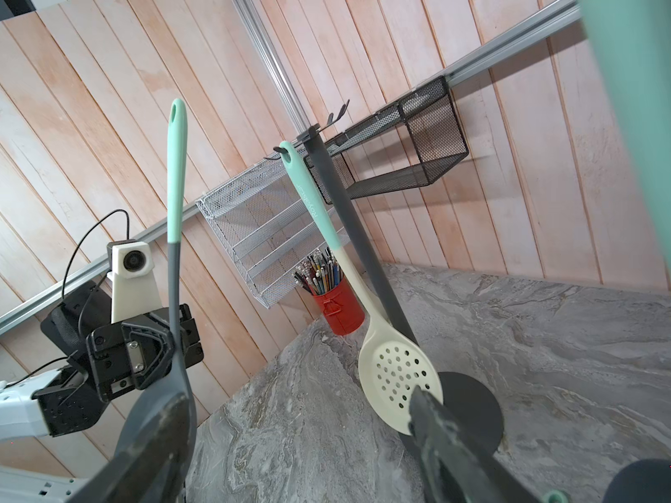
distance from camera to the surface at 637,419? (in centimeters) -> 33.8 centimeters
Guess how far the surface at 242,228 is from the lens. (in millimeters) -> 738 millimeters
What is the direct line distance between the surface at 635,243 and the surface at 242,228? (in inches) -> 29.2 inches
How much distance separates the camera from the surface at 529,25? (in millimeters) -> 395 millimeters
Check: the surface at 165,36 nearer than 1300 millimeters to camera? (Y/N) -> Y
